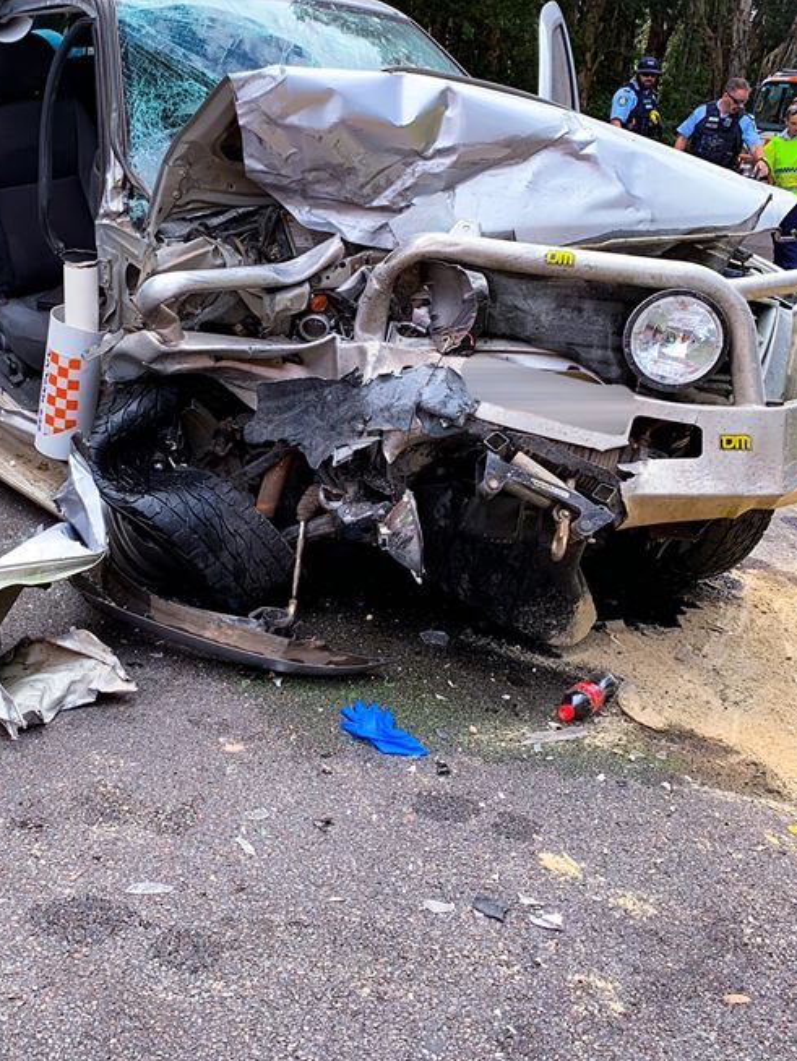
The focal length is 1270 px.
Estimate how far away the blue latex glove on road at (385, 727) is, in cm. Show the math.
Endpoints: (341, 707), (428, 755)
Actual size ~ 26.2 cm
Apparent size = sqrt((428 - 341)**2 + (755 - 707)**2) = 99 px
Depth = focal length * actual size / apparent size = 1270 * 26.2 / 99 = 336.1 cm
